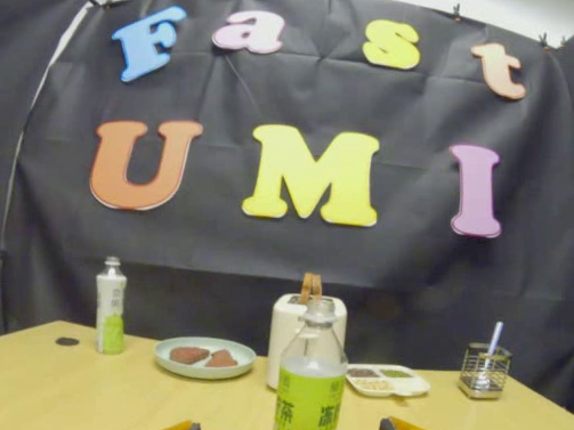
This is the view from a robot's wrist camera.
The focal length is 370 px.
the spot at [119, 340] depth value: 640 mm.
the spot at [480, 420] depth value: 420 mm.
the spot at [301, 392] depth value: 252 mm.
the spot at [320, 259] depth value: 842 mm.
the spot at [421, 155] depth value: 889 mm.
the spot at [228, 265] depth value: 837 mm.
